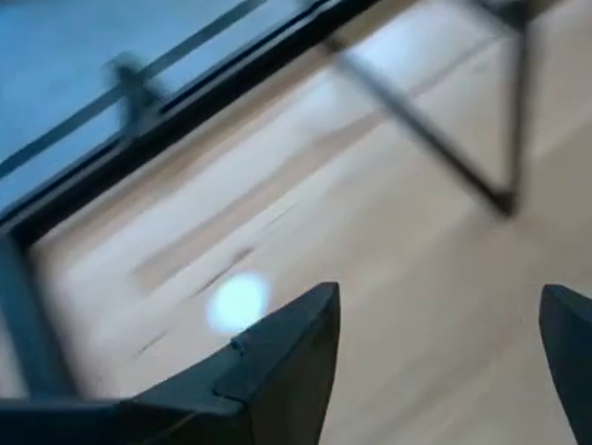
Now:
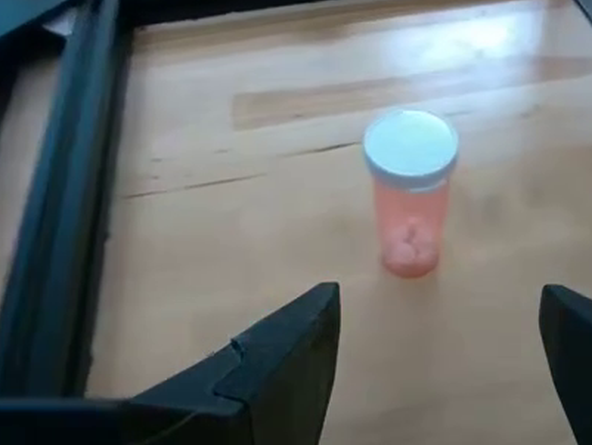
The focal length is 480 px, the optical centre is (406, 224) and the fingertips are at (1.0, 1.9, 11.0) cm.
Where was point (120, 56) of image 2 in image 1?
[30, 278]
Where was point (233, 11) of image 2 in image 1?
[98, 193]
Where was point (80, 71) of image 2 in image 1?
[10, 303]
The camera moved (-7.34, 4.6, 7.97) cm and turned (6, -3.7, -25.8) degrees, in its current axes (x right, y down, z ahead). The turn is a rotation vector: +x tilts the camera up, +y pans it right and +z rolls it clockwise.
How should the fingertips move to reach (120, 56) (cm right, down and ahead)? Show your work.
Same point in image 1: (30, 278)
Lens distortion: small
With the camera's turn undone = (30, 278) rotated by (-6, 3.7, 25.8) degrees = (80, 168)
Disparity in y = 168 - 56 = 112 px
Pixels from centre = 168 - 224 = -56 px
Depth = (focal length * move down - pixels from centre * move ahead) / disparity = (480 * 4.6 - (-56) * 7.97) / 112 = (2208 - (-446.32)) / 112 = 2654.32 / 112 = 23.7 cm
Right of the camera ≈ -14.3 cm
Down from the camera ≈ -8.4 cm
Offset = (right, down, depth) - fingertips = (-14.3, -8.4, 23.7) - (1.0, 1.9, 11.0) = (-15.3, -10.3, 12.7) cm
Between the fingers? no
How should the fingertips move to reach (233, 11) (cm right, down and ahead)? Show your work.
Same point in image 1: (98, 193)
Lens distortion: small
With the camera's turn undone = (98, 193) rotated by (-6, 3.7, 25.8) degrees = (174, 124)
Disparity in y = 124 - 11 = 113 px
Pixels from centre = 124 - 224 = -100 px
Depth = (focal length * move down - pixels from centre * move ahead) / disparity = (480 * 4.6 - (-100) * 7.97) / 113 = (2208 - (-797)) / 113 = 3005 / 113 = 26.6 cm
Right of the camera = (x - centre x) * depth / focal length = (233 - 406) * 26.6 / 480 = -9.6 cm
Down from the camera = (y - centre y) * depth / focal length = (11 - 224) * 26.6 / 480 = -11.8 cm
Offset = (right, down, depth) - fingertips = (-9.6, -11.8, 26.6) - (1.0, 1.9, 11.0) = (-10.6, -13.7, 15.6) cm
Between the fingers? no
